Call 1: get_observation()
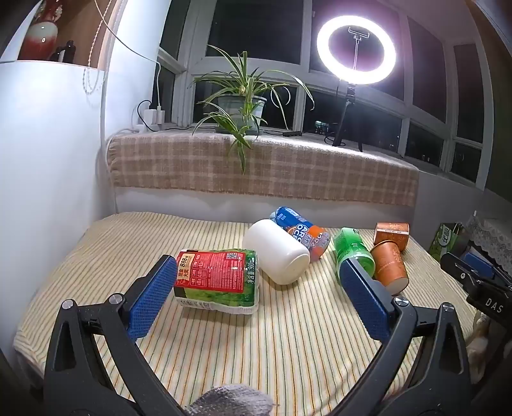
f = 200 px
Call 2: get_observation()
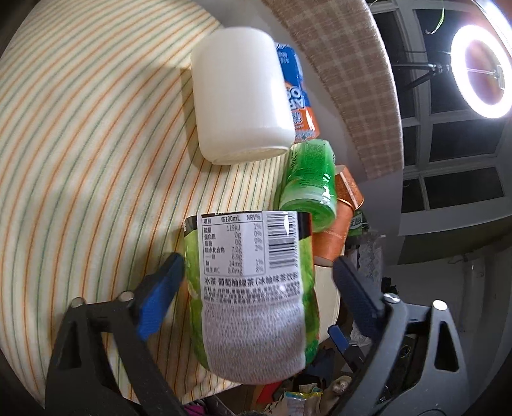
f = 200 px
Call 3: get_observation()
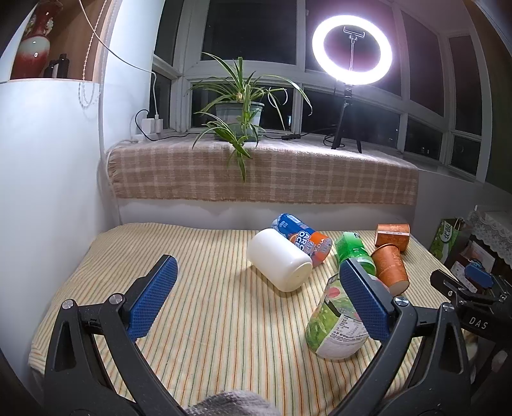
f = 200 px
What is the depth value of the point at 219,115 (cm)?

52.8 cm.

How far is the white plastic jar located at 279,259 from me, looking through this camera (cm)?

28.4 cm.

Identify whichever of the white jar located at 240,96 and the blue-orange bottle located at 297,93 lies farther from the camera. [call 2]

The blue-orange bottle.

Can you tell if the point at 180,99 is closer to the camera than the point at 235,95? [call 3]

No.

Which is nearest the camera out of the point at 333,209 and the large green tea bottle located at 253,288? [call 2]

The large green tea bottle located at 253,288.

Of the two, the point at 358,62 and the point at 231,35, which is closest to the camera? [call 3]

The point at 358,62.

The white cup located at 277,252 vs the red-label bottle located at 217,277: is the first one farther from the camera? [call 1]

Yes.

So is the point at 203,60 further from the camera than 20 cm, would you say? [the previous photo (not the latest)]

No.

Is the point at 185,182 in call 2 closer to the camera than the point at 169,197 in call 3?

Yes.

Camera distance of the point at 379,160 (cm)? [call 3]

46.2 cm.

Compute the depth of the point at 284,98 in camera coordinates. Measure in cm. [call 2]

12.4 cm.

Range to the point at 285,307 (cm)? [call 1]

24.9 cm.

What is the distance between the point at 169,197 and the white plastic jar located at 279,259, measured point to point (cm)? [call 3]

32.7 cm.

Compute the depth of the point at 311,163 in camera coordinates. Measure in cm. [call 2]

22.7 cm.

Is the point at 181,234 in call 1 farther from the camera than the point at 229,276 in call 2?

Yes.

